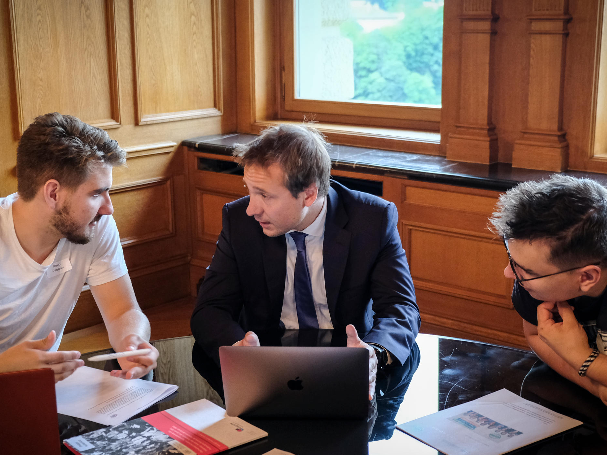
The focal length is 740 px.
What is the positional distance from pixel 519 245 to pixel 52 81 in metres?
2.64

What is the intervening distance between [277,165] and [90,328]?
7.14 ft

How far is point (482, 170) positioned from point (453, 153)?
0.29 m

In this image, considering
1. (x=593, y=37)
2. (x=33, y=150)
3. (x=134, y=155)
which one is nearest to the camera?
(x=33, y=150)

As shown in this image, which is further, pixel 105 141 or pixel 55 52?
pixel 55 52

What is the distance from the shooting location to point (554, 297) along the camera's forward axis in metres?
1.57

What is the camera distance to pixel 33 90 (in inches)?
134

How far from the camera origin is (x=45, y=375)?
4.01 feet

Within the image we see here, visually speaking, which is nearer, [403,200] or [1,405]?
[1,405]

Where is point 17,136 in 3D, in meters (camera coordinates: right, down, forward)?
(-1.31, -0.42, 3.39)

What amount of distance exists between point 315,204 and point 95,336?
205cm

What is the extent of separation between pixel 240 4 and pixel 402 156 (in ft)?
4.59

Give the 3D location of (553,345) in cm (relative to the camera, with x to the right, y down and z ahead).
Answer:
(53, 25, 156)

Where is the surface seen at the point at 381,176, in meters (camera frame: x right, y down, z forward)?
(0.36, -0.24, 3.40)

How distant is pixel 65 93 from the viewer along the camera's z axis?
356 centimetres

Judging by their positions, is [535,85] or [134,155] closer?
[535,85]

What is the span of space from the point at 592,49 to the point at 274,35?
74.8 inches

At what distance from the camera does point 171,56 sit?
13.1ft

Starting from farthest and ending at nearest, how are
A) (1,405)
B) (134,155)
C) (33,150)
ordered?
(134,155) > (33,150) > (1,405)

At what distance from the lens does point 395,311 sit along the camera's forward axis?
6.21 ft

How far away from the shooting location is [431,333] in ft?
11.5

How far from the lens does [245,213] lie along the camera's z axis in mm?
2104

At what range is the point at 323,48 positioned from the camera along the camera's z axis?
420 cm
